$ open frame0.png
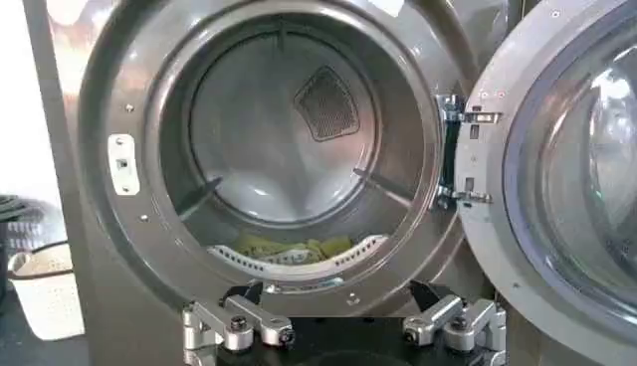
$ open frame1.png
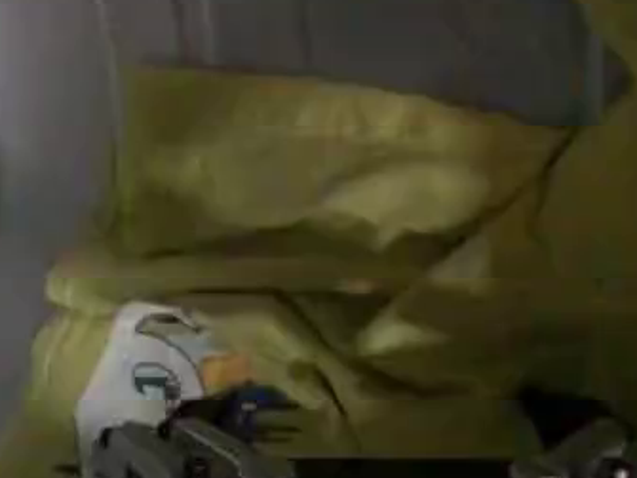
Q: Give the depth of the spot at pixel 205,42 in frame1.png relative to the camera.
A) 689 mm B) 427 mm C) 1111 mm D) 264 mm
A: D) 264 mm
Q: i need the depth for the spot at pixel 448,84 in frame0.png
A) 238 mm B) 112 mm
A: A) 238 mm
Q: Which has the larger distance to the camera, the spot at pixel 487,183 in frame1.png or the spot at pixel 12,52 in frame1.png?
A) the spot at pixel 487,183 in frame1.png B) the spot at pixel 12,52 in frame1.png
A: B) the spot at pixel 12,52 in frame1.png
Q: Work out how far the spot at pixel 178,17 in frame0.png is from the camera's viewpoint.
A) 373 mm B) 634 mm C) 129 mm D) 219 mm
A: D) 219 mm
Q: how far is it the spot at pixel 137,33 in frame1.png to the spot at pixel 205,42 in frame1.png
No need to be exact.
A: 33 mm
